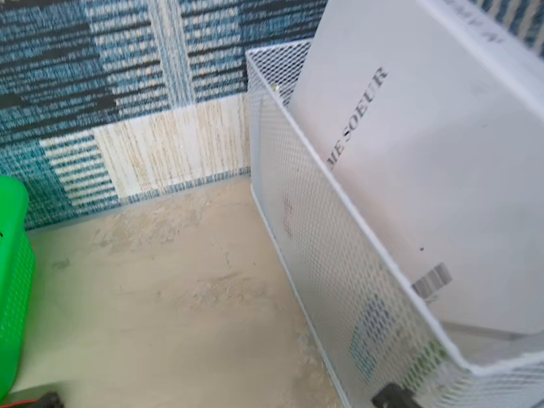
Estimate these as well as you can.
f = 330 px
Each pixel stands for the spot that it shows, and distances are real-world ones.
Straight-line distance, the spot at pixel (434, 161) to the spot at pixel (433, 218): 29 millimeters.
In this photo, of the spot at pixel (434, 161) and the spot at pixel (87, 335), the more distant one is the spot at pixel (87, 335).
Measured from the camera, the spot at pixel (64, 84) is 382 millimeters away.
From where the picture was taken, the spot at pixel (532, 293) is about 151 millimeters away.
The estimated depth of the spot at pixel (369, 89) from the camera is 244 millimeters.
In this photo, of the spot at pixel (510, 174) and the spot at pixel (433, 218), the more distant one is the spot at pixel (433, 218).
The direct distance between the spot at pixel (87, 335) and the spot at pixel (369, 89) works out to 337 millimeters.
